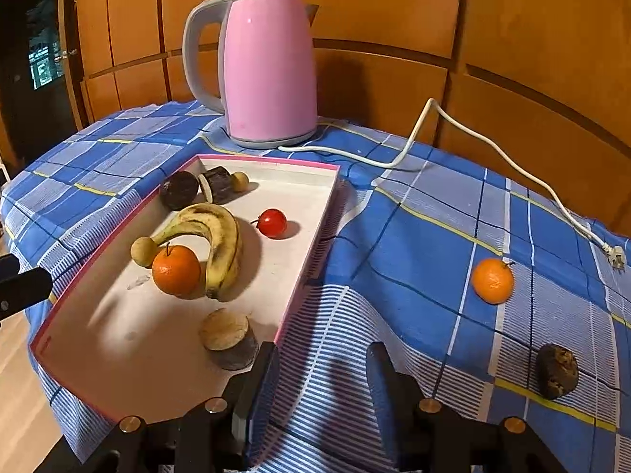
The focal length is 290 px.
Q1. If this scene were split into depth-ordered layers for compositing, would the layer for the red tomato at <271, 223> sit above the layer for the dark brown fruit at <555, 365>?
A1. no

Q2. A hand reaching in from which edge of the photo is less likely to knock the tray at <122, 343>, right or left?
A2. right

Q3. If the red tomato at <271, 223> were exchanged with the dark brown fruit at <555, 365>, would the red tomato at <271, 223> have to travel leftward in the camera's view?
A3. no

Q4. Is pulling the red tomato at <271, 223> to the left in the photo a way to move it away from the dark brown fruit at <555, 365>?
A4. yes

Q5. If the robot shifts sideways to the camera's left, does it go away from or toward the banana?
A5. toward

